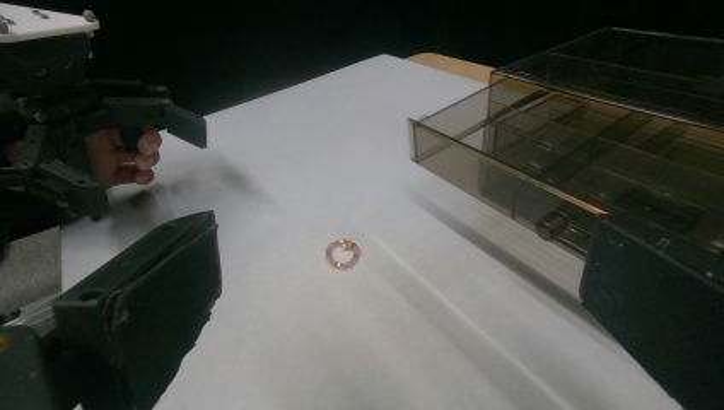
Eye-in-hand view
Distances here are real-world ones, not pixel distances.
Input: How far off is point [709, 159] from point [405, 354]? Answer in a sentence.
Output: The distance separating point [405, 354] and point [709, 159] is roughly 178 mm.
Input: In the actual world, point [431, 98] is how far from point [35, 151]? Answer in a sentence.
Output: Measured in 3D, the distance from point [431, 98] to point [35, 151] is 392 mm.
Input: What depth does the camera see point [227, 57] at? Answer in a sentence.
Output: The camera is separated from point [227, 57] by 553 mm.
